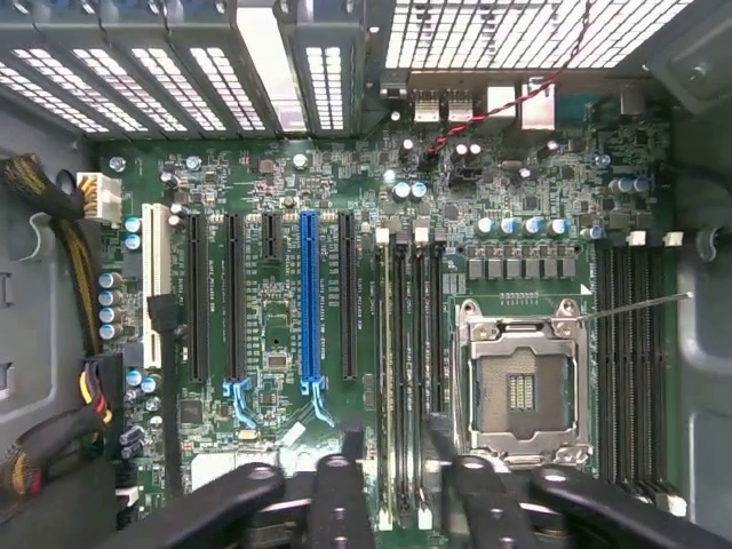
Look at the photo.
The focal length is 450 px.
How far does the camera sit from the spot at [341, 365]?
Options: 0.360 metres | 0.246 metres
0.246 metres
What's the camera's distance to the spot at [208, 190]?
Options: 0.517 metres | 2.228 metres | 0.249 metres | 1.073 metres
0.249 metres
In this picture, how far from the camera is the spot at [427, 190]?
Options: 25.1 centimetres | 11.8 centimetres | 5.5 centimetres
25.1 centimetres
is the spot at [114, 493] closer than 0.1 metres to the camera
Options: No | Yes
No
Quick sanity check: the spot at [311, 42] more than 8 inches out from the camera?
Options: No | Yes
No
